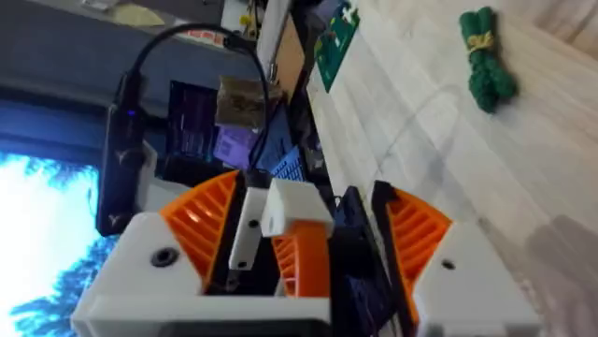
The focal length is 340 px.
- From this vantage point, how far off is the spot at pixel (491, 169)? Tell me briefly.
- That's 11 inches.
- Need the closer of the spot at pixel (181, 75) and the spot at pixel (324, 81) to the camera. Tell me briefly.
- It's the spot at pixel (324, 81).
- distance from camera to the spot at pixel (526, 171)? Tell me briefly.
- Maybe 10 inches.
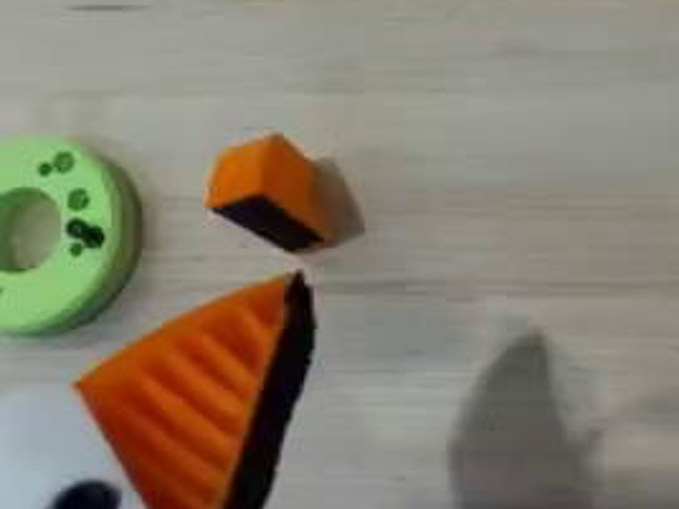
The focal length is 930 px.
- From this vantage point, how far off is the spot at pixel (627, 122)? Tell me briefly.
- That's 15 inches.
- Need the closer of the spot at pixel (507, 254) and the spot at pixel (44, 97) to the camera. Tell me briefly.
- It's the spot at pixel (507, 254).
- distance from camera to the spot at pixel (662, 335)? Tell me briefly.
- Maybe 14 inches.
